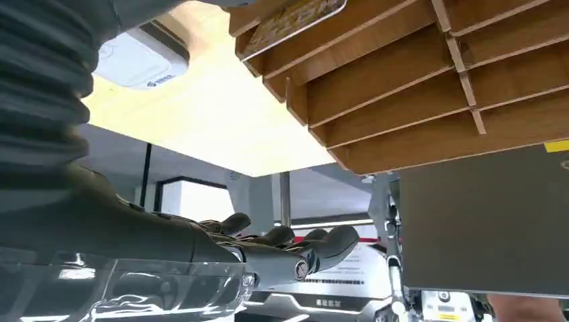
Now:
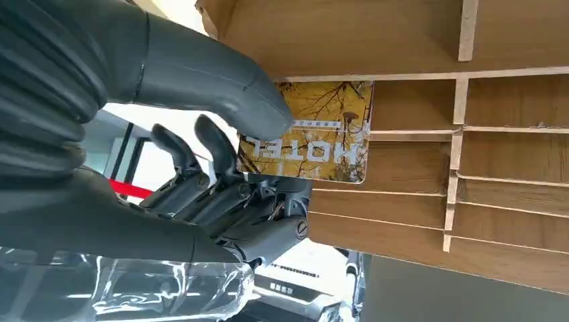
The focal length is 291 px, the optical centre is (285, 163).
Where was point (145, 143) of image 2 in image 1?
[166, 185]
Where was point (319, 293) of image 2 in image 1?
[367, 299]
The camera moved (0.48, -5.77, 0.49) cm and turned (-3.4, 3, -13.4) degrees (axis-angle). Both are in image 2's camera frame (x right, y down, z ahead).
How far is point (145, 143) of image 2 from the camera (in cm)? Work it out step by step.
Match in image 1: (166, 185)
Lens distortion: small
Without the rotation = (166, 185) rotated by (3.4, -3, 13.4) degrees = (148, 138)
Parallax in y = 138 − 143 = -5 px, too small to triangulate
Depth ≈ 370.0 cm
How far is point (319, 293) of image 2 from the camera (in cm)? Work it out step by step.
Match in image 1: (367, 299)
Lens distortion: small
Without the rotation = (367, 299) rotated by (3.4, -3, 13.4) degrees = (319, 290)
Parallax in y = 290 − 293 = -3 px, too small to triangulate
Depth ≈ 880.6 cm
